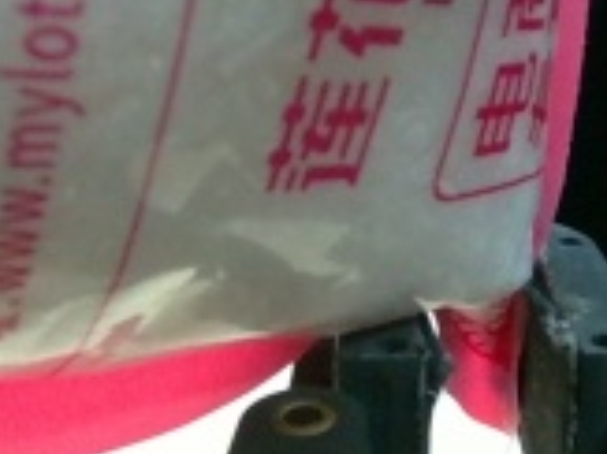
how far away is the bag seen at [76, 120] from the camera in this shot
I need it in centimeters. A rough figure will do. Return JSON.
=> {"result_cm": 5}
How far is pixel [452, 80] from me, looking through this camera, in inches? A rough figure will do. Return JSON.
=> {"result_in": 3}
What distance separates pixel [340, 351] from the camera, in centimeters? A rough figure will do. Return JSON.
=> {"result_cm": 8}
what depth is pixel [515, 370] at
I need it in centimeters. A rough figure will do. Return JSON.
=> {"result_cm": 9}
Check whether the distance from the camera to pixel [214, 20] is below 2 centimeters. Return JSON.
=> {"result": false}
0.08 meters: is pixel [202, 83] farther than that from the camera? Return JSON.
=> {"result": false}
